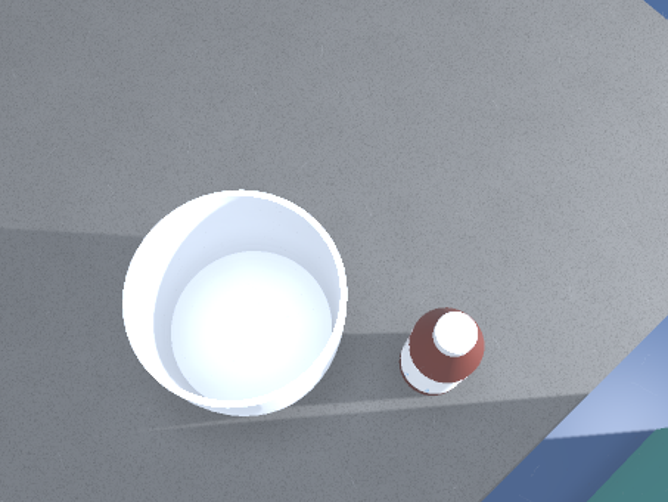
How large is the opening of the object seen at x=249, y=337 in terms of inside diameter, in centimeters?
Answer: 16
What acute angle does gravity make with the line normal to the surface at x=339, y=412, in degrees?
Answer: 0
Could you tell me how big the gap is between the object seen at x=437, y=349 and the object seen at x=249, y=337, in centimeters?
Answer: 5
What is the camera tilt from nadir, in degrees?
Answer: 19
